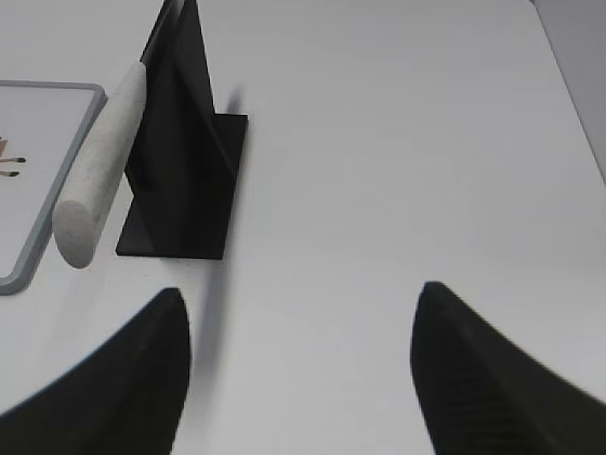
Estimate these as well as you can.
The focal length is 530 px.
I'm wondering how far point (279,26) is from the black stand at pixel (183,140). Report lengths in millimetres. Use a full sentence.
The black stand at pixel (183,140) and point (279,26) are 254 mm apart.
